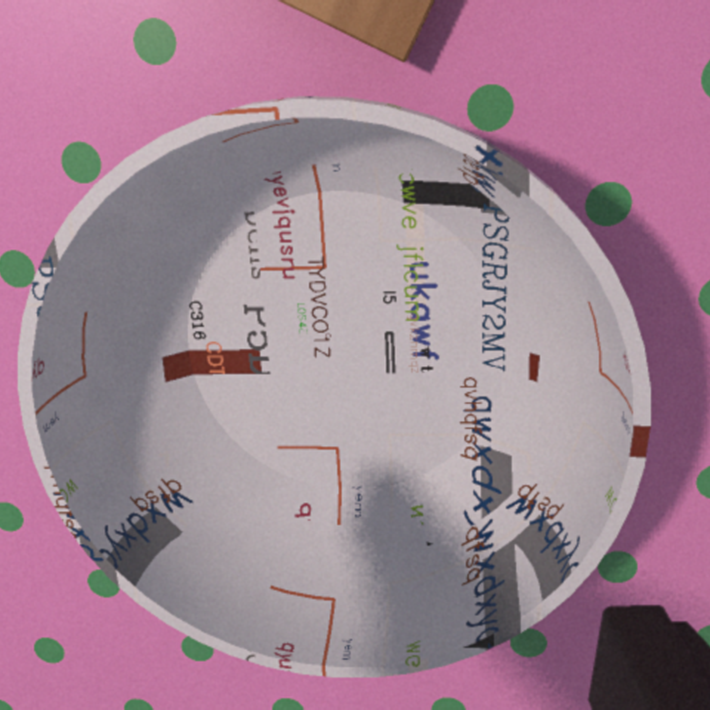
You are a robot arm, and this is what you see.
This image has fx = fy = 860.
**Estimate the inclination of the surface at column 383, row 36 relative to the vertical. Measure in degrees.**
90 deg.

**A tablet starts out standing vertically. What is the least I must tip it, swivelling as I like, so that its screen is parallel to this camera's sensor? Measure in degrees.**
67 deg.

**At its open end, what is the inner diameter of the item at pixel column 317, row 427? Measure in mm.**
117 mm.

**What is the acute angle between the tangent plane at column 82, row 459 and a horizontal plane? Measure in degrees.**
81 deg.

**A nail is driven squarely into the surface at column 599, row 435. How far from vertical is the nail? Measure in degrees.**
74 deg.

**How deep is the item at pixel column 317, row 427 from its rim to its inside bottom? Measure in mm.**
41 mm.

